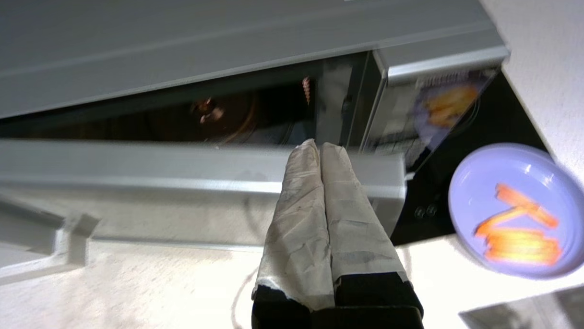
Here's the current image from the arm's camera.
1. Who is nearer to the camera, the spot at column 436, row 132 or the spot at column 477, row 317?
The spot at column 436, row 132
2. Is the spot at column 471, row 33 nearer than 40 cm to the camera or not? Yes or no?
Yes
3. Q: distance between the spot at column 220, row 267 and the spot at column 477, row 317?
37.0 cm
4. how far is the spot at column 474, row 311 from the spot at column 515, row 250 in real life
10.4 cm
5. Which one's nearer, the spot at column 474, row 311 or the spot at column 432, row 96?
The spot at column 432, row 96
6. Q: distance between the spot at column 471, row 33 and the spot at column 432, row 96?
6.0 cm
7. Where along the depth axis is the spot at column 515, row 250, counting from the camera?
43.9 cm
